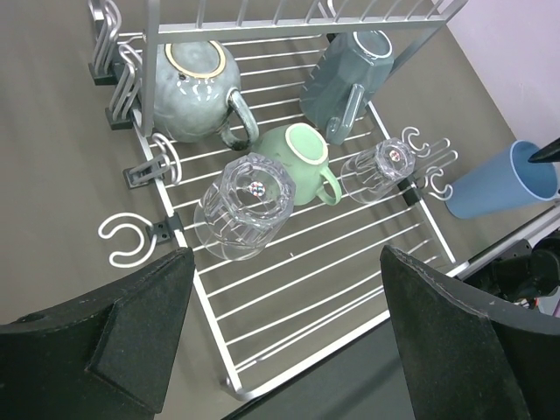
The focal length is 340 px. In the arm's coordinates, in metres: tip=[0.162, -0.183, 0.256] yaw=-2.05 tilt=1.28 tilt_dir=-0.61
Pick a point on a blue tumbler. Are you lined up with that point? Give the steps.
Blue tumbler: at (506, 183)
Going straight down, the gripper lands at: (204, 309)
Error right in the picture ~ 0.357 m
Error up in the picture ~ 0.159 m
Picture right, in the arm's axes = (cos(yaw), sin(yaw)) = (cos(-2.05), sin(-2.05)) = (-0.461, -0.887)
Picture up, in the arm's axes = (-sin(yaw), cos(yaw)) = (0.887, -0.461)
Move = error right * picture right + error up * picture up = 0.357 * (-0.461, -0.887) + 0.159 * (0.887, -0.461) = (-0.024, -0.390) m
New position = tip + move = (0.162, -0.183) + (-0.024, -0.390) = (0.138, -0.573) m
Length of the move = sqrt((-0.024)**2 + (-0.390)**2) = 0.391 m
Lined up (within 0.02 m)? 0.391 >= 0.02, so no
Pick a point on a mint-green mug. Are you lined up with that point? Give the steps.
Mint-green mug: at (296, 144)
Going straight down, the gripper lands at: (204, 309)
Error right in the picture ~ 0.064 m
Error up in the picture ~ 0.153 m
Picture right, in the arm's axes = (cos(yaw), sin(yaw)) = (cos(-2.05), sin(-2.05)) = (-0.461, -0.887)
Picture up, in the arm's axes = (-sin(yaw), cos(yaw)) = (0.887, -0.461)
Move = error right * picture right + error up * picture up = 0.064 * (-0.461, -0.887) + 0.153 * (0.887, -0.461) = (0.106, -0.127) m
New position = tip + move = (0.162, -0.183) + (0.106, -0.127) = (0.268, -0.310) m
Length of the move = sqrt(0.106**2 + (-0.127)**2) = 0.165 m
Lined up (within 0.02 m)? 0.165 >= 0.02, so no
